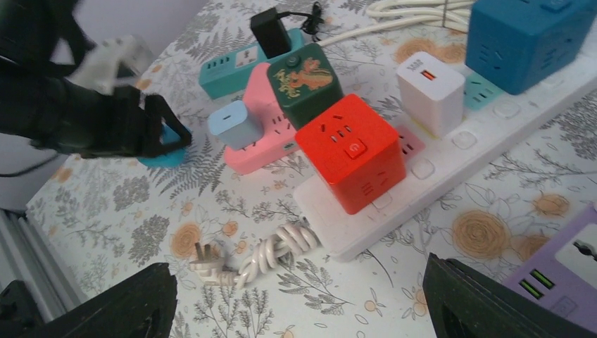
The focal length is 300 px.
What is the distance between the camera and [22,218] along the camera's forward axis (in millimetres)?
513

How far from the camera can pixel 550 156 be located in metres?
0.244

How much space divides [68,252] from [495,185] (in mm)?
511

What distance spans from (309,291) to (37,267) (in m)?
0.407

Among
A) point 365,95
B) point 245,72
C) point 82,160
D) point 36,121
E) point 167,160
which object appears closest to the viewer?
point 36,121

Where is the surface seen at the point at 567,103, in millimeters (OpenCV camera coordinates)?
(219, -56, 245)

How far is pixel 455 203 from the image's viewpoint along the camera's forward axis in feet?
0.833

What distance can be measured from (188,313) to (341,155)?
22.2 centimetres

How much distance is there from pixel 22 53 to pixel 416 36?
0.377 metres

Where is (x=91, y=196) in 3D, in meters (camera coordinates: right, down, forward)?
(-0.310, 0.037, 0.447)

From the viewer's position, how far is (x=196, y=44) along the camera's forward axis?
552 mm

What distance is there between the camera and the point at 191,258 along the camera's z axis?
1.072ft

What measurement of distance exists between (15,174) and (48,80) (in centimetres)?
40.1

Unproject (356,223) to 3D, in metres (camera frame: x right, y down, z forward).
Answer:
(0.046, 0.042, 0.246)

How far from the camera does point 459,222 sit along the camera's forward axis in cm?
24.5

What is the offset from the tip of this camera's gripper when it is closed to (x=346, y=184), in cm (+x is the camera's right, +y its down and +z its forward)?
(3.0, -2.5, 11.5)

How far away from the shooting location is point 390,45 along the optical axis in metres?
0.371

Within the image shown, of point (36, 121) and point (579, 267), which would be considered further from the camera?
point (36, 121)

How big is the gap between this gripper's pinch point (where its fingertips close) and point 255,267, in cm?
18.4

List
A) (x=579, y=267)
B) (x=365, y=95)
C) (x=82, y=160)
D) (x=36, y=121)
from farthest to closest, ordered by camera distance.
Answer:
(x=82, y=160) → (x=365, y=95) → (x=36, y=121) → (x=579, y=267)

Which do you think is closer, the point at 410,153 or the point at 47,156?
the point at 410,153

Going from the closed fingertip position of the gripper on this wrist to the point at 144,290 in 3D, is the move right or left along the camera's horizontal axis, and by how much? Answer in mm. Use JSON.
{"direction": "left", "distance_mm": 43}

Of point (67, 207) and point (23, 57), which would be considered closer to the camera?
point (23, 57)

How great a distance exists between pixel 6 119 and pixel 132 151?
8.9 cm

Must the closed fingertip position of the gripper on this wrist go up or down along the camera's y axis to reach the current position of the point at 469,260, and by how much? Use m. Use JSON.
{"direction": "down", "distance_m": 0.034}

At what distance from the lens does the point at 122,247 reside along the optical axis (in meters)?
0.373

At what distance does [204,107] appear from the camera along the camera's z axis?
1.473 feet
